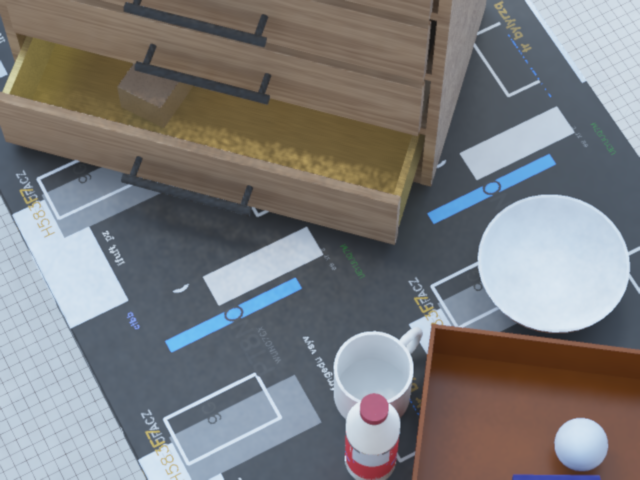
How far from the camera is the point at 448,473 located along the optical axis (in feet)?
6.39

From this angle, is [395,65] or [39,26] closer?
[395,65]

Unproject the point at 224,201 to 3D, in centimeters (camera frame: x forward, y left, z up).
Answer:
(201.7, 10.8, 4.3)

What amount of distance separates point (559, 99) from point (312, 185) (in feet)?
1.18

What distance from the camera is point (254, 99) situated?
194.2 centimetres

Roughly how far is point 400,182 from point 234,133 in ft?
0.77

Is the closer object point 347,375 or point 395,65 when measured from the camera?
point 395,65

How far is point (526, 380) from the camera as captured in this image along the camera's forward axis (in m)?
1.99

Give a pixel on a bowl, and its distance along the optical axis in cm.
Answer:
(553, 263), 205.5 cm

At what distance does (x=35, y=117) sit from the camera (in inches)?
80.05

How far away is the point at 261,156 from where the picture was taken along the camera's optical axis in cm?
210.4

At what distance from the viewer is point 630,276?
6.733ft

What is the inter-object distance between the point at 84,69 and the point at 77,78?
15mm

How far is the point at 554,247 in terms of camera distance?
2064mm

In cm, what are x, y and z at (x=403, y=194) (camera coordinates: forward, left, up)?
(201.9, -9.4, 5.1)

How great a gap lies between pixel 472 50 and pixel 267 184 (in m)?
0.34

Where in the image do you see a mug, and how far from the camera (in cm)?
(375,369), 200.0 cm

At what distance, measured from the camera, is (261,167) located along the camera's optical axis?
1984mm

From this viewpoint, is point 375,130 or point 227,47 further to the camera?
point 375,130
